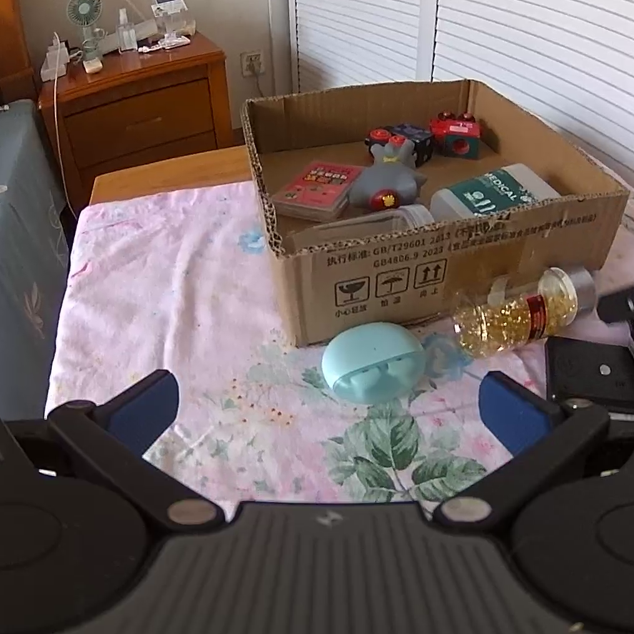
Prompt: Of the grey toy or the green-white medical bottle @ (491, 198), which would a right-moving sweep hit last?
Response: the green-white medical bottle

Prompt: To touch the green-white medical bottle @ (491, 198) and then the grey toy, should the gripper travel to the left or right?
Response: left

